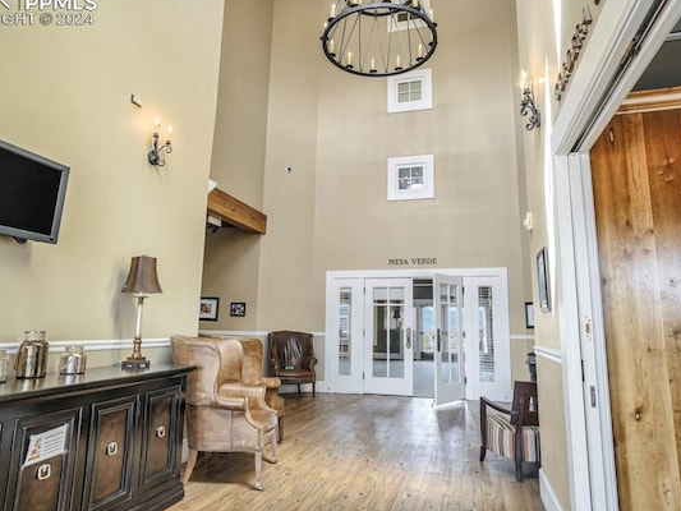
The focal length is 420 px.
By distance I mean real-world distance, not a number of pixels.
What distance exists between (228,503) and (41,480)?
1.28 m

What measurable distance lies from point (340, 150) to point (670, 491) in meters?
7.00

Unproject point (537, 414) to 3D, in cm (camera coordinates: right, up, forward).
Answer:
(163, -131, 349)

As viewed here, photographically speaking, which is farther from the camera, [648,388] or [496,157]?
[496,157]

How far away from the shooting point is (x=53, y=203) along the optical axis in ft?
8.22

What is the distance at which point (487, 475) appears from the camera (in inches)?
138

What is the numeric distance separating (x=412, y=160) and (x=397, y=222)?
45.9 inches

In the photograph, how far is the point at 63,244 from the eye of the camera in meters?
2.70

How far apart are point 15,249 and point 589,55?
3003 mm

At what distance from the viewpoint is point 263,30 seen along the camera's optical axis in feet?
25.4

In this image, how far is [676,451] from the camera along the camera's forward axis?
2.02 m

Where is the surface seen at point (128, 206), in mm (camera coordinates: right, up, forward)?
(-1606, 373, 3238)

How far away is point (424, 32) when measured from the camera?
26.1ft

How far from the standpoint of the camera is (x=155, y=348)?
3466mm

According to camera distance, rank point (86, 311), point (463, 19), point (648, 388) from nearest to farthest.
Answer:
point (648, 388) < point (86, 311) < point (463, 19)

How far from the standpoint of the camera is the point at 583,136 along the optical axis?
2068 millimetres

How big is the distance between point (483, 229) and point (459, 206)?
57cm

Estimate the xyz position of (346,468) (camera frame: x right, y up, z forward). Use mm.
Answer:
(57, -1830, 3661)

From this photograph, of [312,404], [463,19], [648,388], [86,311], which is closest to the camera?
[648,388]

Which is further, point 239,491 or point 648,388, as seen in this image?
point 239,491

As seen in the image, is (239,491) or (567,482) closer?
(567,482)

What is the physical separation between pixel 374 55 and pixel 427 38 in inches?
41.1

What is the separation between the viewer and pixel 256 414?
3.33 metres
